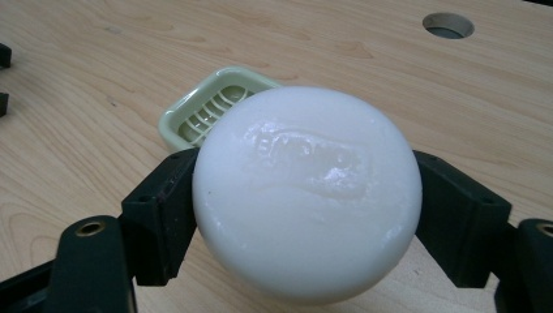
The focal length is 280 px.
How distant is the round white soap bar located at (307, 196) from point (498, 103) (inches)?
9.4 in
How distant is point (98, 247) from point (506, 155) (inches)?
9.7 in
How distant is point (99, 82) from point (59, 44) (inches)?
4.0 in
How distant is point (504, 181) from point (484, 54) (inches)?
5.6 in
